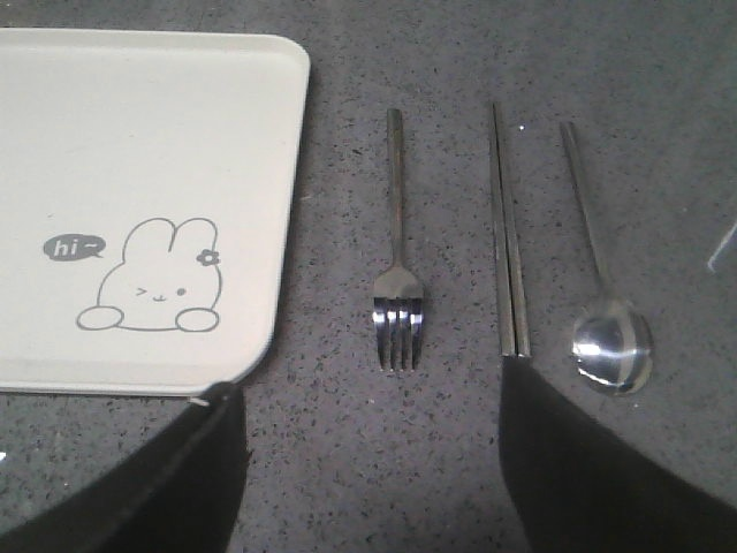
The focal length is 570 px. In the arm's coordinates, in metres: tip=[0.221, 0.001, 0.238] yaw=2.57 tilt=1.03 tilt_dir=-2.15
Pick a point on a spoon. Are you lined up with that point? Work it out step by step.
Spoon: pixel (613, 339)
Where the gripper would land if lowered vertically: below the image
Error right in the image ≈ 0.113 m
Error up in the image ≈ 0.092 m
Image right, in the arm's axes = (cos(yaw), sin(yaw)) = (cos(2.57), sin(2.57)) = (-0.841, 0.541)
Image up, in the arm's axes = (-sin(yaw), cos(yaw)) = (-0.541, -0.841)
Move = error right * image right + error up * image up = 0.113 * (-0.841, 0.541) + 0.092 * (-0.541, -0.841) = (-0.145, -0.016) m
New position = tip + move = (0.221, 0.001) + (-0.145, -0.016) = (0.076, -0.015) m
Distance to move = sqrt((-0.145)^2 + (-0.016)^2) = 0.146 m
Lined up (within 0.02 m)? 0.146 >= 0.02, so no
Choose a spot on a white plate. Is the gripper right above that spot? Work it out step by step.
White plate: pixel (150, 144)
Where the gripper would land if lowered vertically: below the image
Error right in the image ≈ -0.134 m
Error up in the image ≈ 0.228 m
Image right, in the arm's axes = (cos(yaw), sin(yaw)) = (cos(2.57), sin(2.57)) = (-0.841, 0.541)
Image up, in the arm's axes = (-sin(yaw), cos(yaw)) = (-0.541, -0.841)
Move = error right * image right + error up * image up = -0.134 * (-0.841, 0.541) + 0.228 * (-0.541, -0.841) = (-0.011, -0.264) m
New position = tip + move = (0.221, 0.001) + (-0.011, -0.264) = (0.210, -0.263) m
Distance to move = sqrt((-0.011)^2 + (-0.264)^2) = 0.264 m
Lined up (within 0.02 m)? 0.264 >= 0.02, so no
